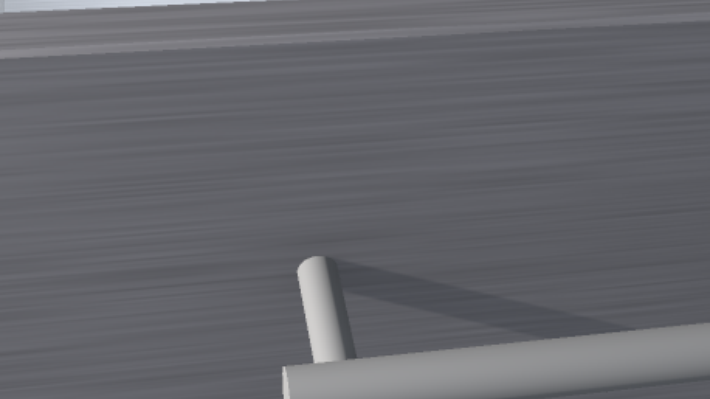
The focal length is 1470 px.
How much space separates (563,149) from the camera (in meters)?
0.28

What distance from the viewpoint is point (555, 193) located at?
0.929 ft

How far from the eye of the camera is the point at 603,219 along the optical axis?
29.1 centimetres

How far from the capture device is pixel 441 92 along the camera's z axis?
0.26 metres
